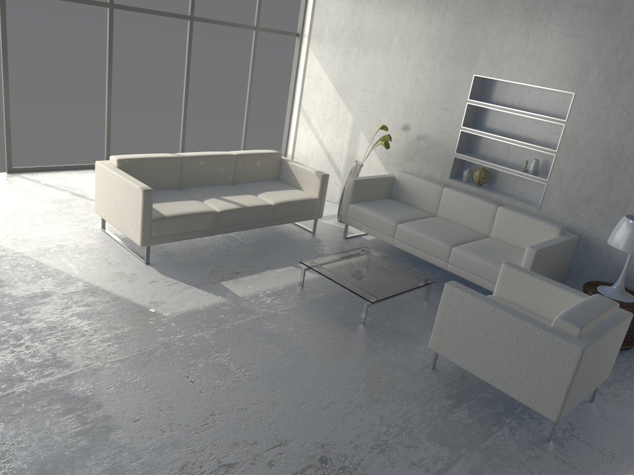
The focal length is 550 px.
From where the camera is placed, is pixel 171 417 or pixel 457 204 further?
pixel 457 204

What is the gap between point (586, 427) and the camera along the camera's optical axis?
3042mm

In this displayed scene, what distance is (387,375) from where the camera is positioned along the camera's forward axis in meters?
3.21

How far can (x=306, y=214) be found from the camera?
512cm

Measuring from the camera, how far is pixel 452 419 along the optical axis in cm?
292

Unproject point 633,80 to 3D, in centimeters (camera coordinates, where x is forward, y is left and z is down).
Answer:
(408, -235, -117)

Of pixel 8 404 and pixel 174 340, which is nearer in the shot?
pixel 8 404

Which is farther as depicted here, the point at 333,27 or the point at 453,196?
the point at 333,27

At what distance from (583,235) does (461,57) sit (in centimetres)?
193

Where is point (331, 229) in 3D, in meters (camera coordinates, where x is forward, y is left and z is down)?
(5.49, -0.15, -0.08)

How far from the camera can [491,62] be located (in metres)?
4.85

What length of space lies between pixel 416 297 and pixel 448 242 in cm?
57

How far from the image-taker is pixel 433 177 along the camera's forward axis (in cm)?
545

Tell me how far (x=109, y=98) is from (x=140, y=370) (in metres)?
4.08

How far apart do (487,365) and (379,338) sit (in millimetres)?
801

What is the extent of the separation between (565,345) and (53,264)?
332 cm

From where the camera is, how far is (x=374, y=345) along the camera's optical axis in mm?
3516

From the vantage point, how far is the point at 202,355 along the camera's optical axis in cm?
312

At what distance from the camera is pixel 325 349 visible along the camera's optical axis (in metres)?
3.38

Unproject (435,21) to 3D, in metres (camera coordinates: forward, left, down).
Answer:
(5.19, -1.12, -2.04)

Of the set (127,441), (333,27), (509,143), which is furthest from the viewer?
(333,27)

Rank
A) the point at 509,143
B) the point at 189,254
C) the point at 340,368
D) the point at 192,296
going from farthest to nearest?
the point at 509,143 → the point at 189,254 → the point at 192,296 → the point at 340,368

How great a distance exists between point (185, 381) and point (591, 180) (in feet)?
11.4
